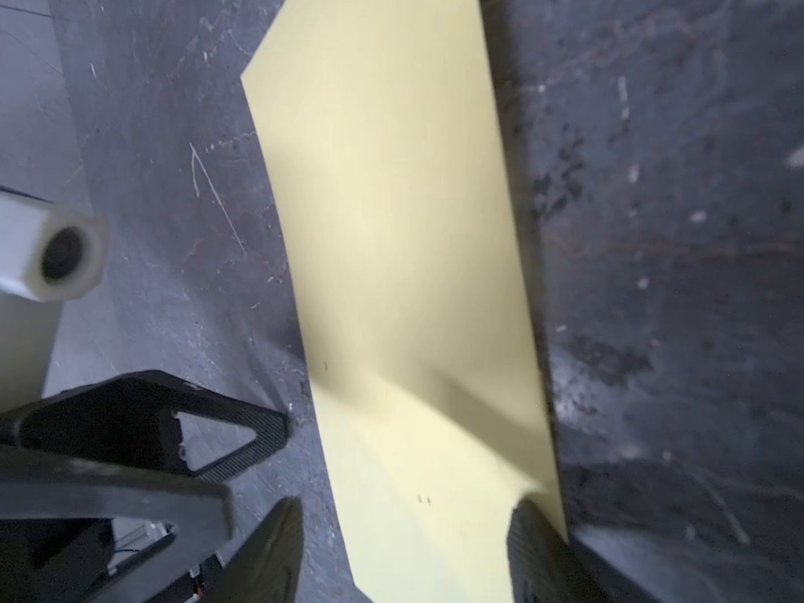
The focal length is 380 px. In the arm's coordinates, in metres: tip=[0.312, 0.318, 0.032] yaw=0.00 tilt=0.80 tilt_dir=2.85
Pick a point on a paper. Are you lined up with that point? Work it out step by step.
Paper: at (368, 74)
Going straight down, the gripper lands at: (453, 475)
Offset right in the picture ≈ -0.027 m
Offset up in the picture ≈ 0.100 m
Picture right, in the arm's axes = (cos(yaw), sin(yaw)) = (cos(0.00), sin(0.00)) = (1.000, 0.000)
Picture up, in the arm's axes = (-sin(yaw), cos(yaw)) = (0.000, 1.000)
Move = offset right * picture right + offset up * picture up = -0.027 * (1.000, 0.000) + 0.100 * (0.000, 1.000) = (-0.027, 0.100) m
New position = tip + move = (0.312, 0.318) + (-0.027, 0.100) = (0.285, 0.418) m
Distance to move = sqrt((-0.027)^2 + 0.100^2) = 0.104 m
Lined up (within 0.02 m)? 0.104 >= 0.02, so no
